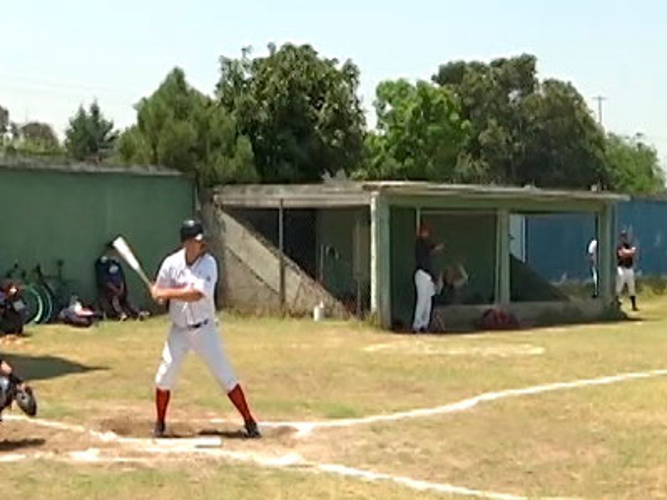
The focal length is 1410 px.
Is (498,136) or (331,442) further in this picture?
(498,136)

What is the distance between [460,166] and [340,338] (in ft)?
129

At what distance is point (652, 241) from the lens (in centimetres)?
3945

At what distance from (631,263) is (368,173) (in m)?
23.0

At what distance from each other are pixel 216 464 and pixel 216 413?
2.77m

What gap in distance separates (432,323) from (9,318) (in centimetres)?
978

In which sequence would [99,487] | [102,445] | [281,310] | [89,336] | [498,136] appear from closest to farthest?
[99,487], [102,445], [89,336], [281,310], [498,136]

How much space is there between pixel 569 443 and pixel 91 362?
829 cm

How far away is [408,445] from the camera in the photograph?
38.2ft

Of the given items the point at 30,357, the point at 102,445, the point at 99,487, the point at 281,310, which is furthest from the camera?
the point at 281,310

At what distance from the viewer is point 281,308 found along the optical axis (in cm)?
2790

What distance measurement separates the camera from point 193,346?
1186 centimetres

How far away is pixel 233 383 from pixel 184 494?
256cm

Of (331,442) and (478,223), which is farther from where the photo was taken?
(478,223)

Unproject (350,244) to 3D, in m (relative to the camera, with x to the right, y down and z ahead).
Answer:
(0.36, -0.11, 29.82)

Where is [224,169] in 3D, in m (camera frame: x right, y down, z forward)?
(-2.47, -1.83, 32.06)

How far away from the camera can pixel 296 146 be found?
36.0 meters

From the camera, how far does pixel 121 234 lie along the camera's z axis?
28.6 meters

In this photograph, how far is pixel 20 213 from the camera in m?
26.8

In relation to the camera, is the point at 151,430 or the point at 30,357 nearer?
the point at 151,430

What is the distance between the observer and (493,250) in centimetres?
3210

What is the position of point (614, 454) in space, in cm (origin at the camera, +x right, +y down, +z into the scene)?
(228, 166, 1137)

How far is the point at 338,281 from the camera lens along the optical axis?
29.7 m
